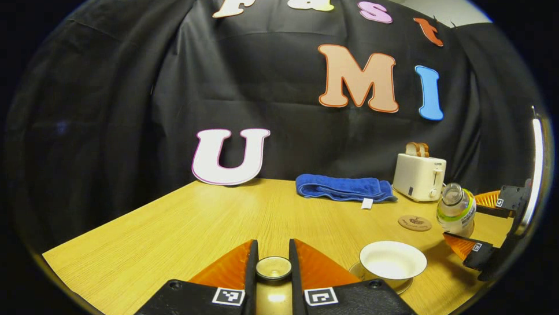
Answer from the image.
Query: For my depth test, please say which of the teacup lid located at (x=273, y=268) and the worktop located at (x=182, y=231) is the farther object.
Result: the worktop
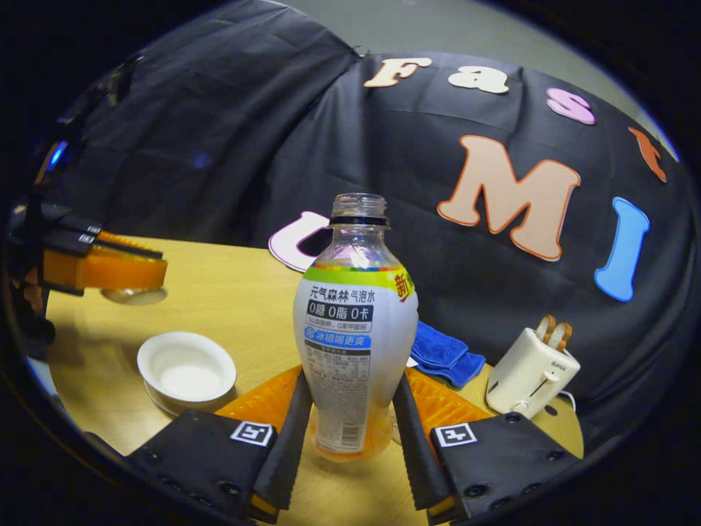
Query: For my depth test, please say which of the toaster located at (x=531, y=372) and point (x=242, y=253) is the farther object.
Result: point (x=242, y=253)
